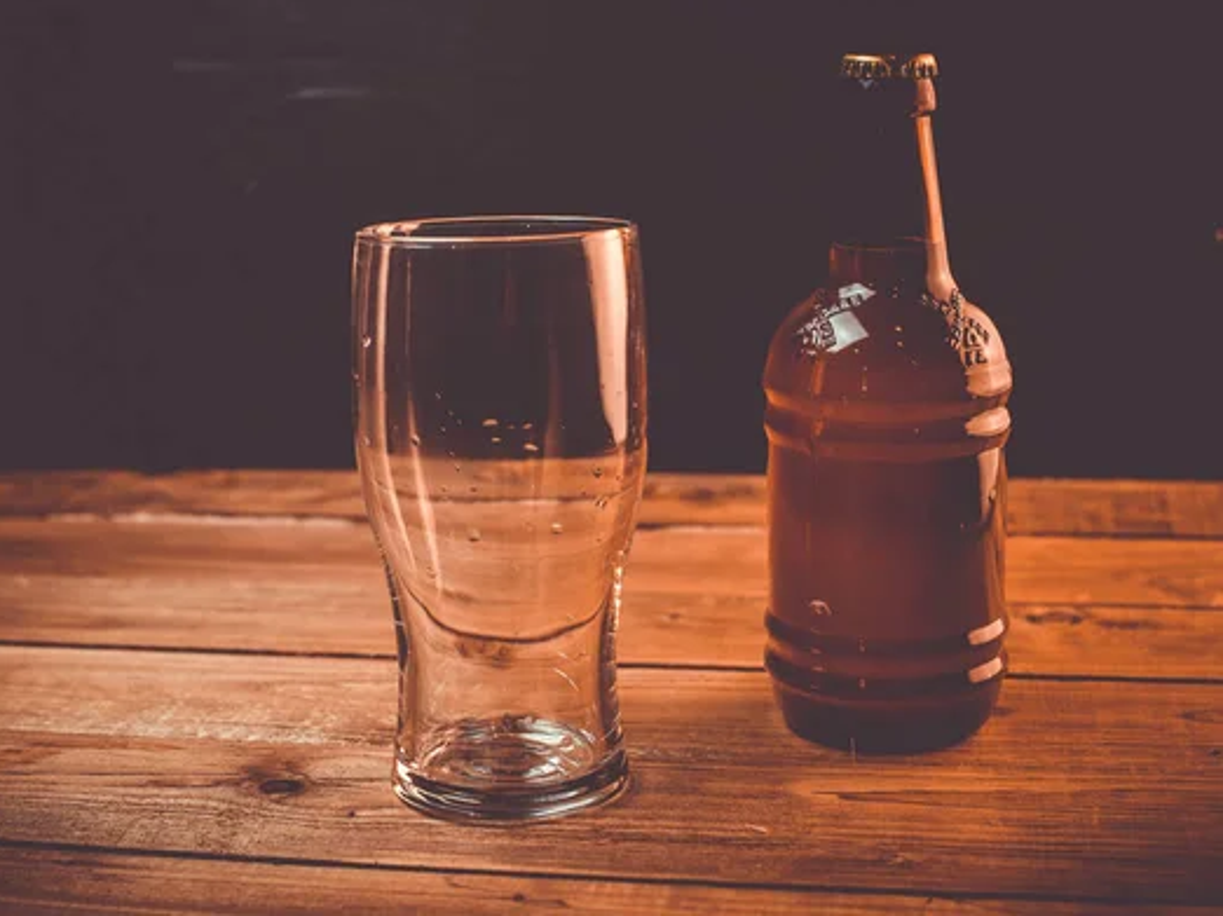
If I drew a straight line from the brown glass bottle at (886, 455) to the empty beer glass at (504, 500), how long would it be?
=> 133 mm.
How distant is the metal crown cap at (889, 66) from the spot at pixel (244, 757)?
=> 300 mm.
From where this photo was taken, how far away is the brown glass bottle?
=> 824 mm.
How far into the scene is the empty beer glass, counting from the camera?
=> 766 mm.
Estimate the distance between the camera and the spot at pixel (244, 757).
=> 853 mm.
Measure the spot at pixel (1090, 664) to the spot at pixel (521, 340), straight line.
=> 276 mm.
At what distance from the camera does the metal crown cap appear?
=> 819 mm.
